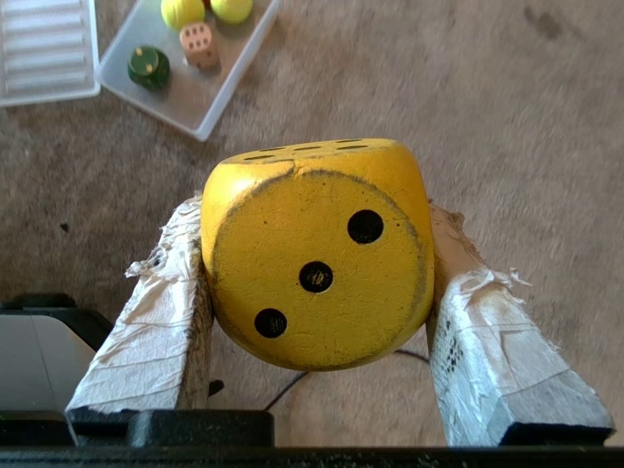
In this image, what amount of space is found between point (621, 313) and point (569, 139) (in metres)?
0.296

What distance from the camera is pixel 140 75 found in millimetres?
630

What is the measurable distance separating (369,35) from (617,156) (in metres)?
0.461

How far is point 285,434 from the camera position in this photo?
643mm

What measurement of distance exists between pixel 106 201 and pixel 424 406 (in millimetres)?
602

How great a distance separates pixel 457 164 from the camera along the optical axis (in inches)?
27.88

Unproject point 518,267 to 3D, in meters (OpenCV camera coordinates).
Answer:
(0.329, 0.054, 0.700)

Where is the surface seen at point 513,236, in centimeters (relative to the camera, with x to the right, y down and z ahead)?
(32.4, 0.4, 70.5)

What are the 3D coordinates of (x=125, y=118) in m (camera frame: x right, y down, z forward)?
(-0.311, -0.192, 0.673)

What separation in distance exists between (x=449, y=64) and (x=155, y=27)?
498 millimetres

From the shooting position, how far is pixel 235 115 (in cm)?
68.9

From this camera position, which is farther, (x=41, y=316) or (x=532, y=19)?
(x=532, y=19)

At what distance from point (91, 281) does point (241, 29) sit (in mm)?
481

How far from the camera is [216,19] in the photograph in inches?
26.71

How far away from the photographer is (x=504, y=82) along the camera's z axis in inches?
28.76

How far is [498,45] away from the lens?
0.736 meters

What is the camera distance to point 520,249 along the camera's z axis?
0.704 metres

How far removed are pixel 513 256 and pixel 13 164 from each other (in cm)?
83.3

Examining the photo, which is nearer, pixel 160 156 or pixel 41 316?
pixel 41 316

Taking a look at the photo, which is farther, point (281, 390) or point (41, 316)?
point (281, 390)

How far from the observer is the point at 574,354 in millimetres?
701
